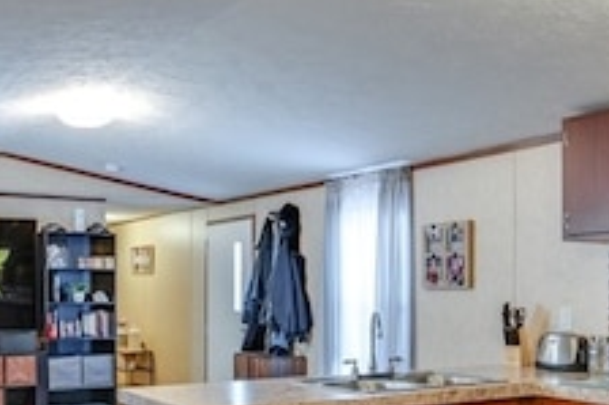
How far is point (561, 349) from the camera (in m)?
3.967
